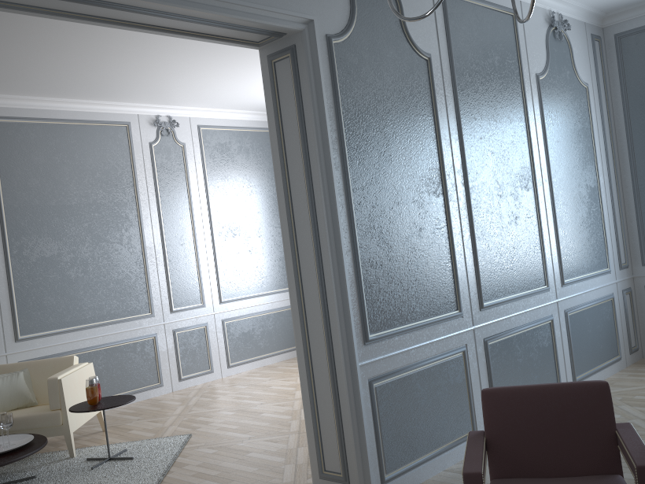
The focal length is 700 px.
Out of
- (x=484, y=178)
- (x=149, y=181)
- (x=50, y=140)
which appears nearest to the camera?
(x=484, y=178)

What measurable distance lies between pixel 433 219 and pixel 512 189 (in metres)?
0.88

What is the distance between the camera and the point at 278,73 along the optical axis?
3.27 m

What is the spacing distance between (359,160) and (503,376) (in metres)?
1.63

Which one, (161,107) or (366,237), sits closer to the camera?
(366,237)

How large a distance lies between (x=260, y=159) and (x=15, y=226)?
2792 mm

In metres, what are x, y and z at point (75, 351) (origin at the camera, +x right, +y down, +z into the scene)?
(-2.12, 0.94, 6.01)

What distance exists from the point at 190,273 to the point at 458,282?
3.75 m

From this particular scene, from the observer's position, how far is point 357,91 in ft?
11.0

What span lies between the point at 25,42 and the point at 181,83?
168 cm

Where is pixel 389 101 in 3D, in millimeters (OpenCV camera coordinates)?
(339, -708, 3509)

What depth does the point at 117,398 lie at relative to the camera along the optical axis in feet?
15.1

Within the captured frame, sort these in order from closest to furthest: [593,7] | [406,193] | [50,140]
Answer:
[406,193]
[593,7]
[50,140]

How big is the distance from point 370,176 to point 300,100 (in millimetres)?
501

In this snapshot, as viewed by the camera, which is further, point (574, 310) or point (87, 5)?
point (574, 310)

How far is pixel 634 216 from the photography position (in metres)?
5.50

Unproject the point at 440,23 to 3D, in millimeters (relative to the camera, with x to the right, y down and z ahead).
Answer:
(658, -1222, 3897)

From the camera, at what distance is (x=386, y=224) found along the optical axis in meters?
3.40

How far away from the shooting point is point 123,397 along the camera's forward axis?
462cm

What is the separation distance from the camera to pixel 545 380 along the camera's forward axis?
4391 millimetres

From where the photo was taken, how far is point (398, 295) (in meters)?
3.42

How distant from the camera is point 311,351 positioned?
10.8 ft
